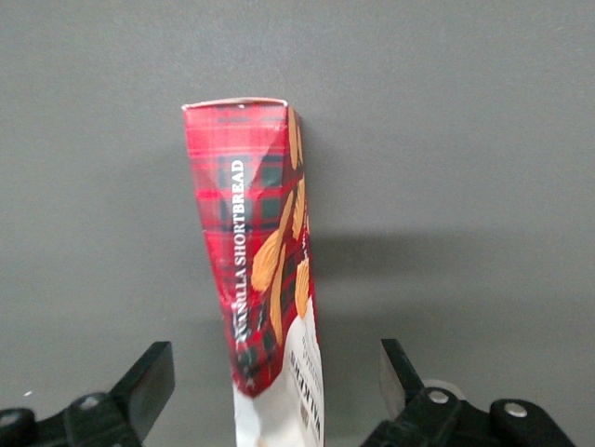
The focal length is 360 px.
[request] Could you figure out which of the box at (265, 270) and the surface at (144, 108) is farther away?
A) the box at (265, 270)
B) the surface at (144, 108)
[reply] B) the surface at (144, 108)
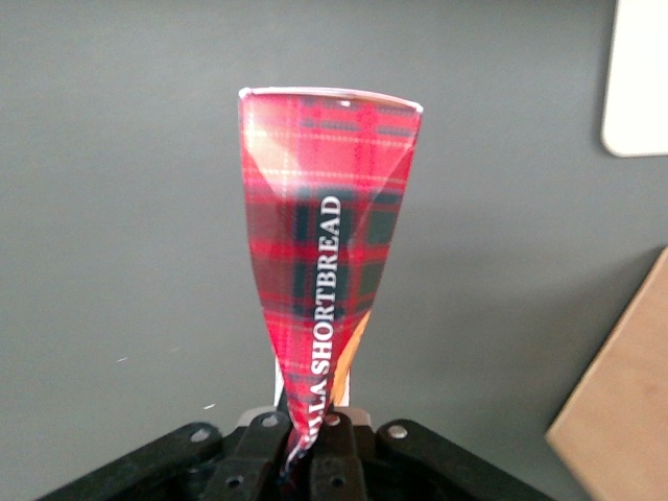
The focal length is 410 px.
[request] Could you figure out which of the red cookie box at (329, 260) and the surface at (166, 69) is farther away?
A) the surface at (166, 69)
B) the red cookie box at (329, 260)
[reply] A) the surface at (166, 69)
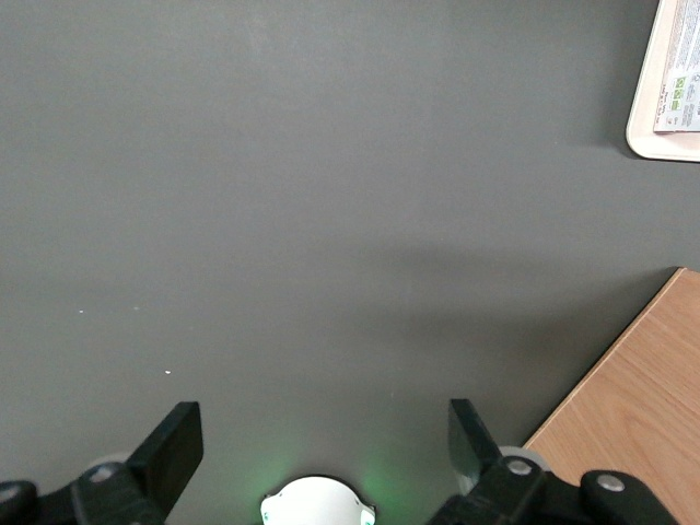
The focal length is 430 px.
[request] Could you figure out which of the surface at (77, 101) and the surface at (231, 438) is farther away?
A) the surface at (77, 101)
B) the surface at (231, 438)
[reply] B) the surface at (231, 438)
